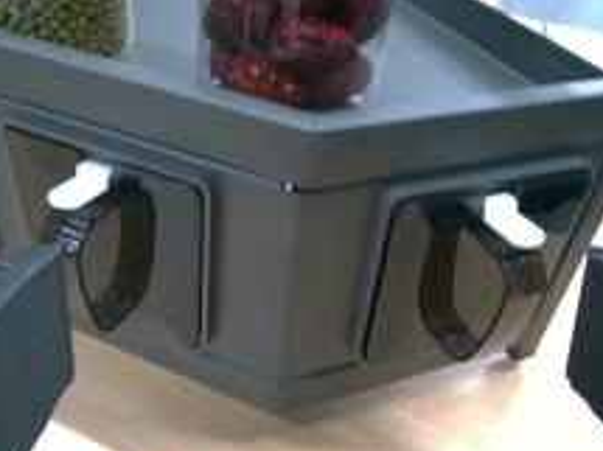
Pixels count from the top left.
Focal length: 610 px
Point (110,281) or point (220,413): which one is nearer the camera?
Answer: point (110,281)
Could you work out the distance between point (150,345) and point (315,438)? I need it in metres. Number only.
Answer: 0.082
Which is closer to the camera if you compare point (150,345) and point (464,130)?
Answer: point (464,130)
